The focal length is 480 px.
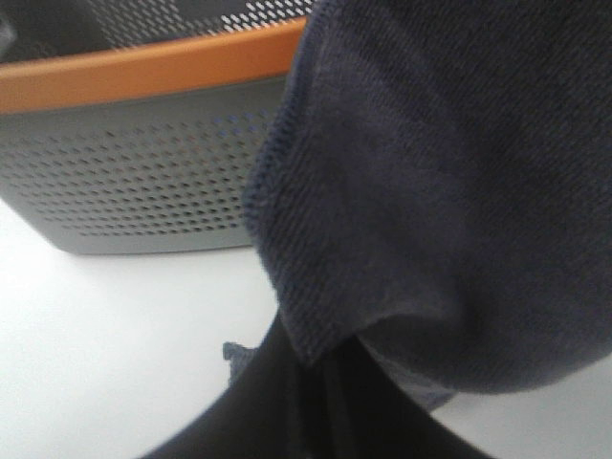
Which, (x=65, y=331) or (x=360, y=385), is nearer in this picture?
(x=360, y=385)

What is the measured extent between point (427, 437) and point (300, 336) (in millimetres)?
32

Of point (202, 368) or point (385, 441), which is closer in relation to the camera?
point (385, 441)

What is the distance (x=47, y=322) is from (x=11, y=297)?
40 millimetres

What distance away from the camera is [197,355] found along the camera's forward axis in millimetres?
312

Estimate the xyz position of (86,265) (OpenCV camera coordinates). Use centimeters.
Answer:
(-16.5, 4.0, 36.3)

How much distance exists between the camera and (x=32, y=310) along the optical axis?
1.127 ft

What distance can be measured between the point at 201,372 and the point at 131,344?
2.11 inches

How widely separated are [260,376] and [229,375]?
23.3 cm

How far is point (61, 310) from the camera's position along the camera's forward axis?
34.1 cm

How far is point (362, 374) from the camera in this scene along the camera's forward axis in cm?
8.4

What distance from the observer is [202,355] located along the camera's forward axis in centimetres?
31.2

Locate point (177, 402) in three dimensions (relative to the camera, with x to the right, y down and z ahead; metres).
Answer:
(-0.079, 0.116, 0.297)

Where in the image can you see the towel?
(429, 191)

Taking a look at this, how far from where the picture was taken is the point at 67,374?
0.31 meters

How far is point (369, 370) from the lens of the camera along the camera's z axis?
0.280 feet

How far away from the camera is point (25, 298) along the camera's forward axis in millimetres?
350

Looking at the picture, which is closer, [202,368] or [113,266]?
[202,368]
